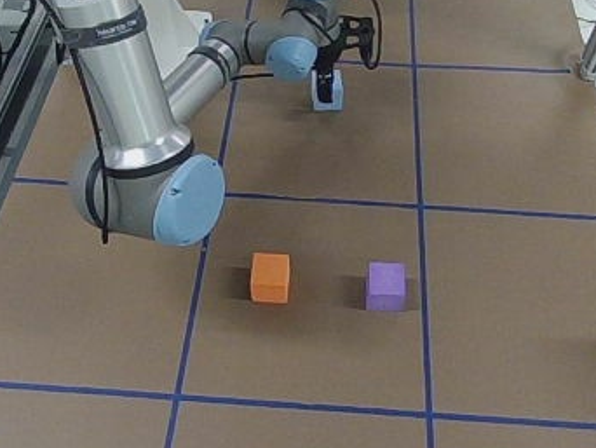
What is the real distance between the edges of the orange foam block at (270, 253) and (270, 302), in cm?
8.6
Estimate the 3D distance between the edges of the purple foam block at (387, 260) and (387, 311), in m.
0.087
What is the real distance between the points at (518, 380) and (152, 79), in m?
0.732
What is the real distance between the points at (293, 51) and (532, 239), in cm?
55.9
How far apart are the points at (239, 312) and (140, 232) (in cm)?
33.8
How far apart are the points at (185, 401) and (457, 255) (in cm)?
54.0
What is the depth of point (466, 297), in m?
1.121
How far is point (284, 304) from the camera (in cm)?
111.0
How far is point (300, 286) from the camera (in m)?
1.128
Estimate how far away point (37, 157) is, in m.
1.296
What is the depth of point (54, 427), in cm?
98.8
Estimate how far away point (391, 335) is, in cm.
107.7
